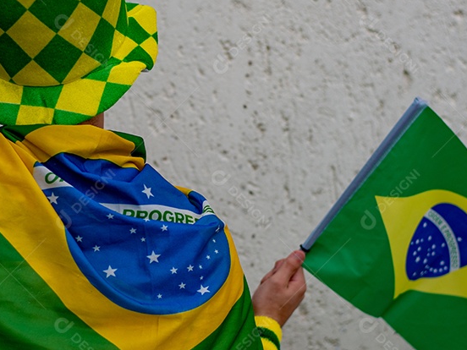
* **the spot at pixel x=46, y=98 z-depth:** 1.3 m
* **distance camera to the spot at pixel x=81, y=221:** 1.3 m
* **depth reading for the flag pole:** 1.4 m
* **the flag pole at x=367, y=168 to the green and yellow wristband at x=269, y=337 straight line:** 0.2 m
* **point-to-point distance the spot at pixel x=81, y=221–the spot at pixel x=398, y=251:** 0.4 m
* **the green and yellow wristband camera distance:** 1.4 m
